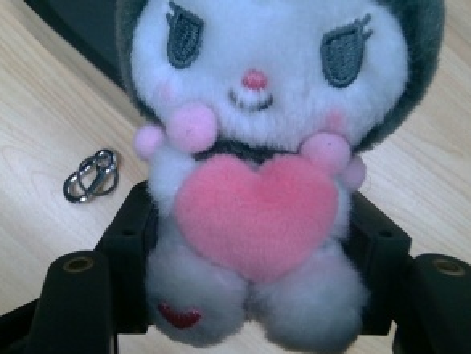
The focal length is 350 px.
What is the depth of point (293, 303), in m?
0.07
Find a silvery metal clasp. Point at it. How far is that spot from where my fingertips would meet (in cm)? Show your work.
Where the fingertips would meet: pixel (239, 213), depth ~ 11.2 cm
Silvery metal clasp: pixel (97, 171), depth ~ 25.7 cm
Ahead = object depth - fingertip depth = 25.7 - 11.2 = 14.5 cm
Right of the fingertips ~ -9.3 cm
Down from the fingertips ~ -2.2 cm
Total distance = sqrt(ahead**2 + right**2 + down**2) = sqrt(14.5**2 + (-9.3)**2 + (-2.2)**2) = 17.4 cm
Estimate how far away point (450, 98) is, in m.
0.27
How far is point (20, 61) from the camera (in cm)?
26.2
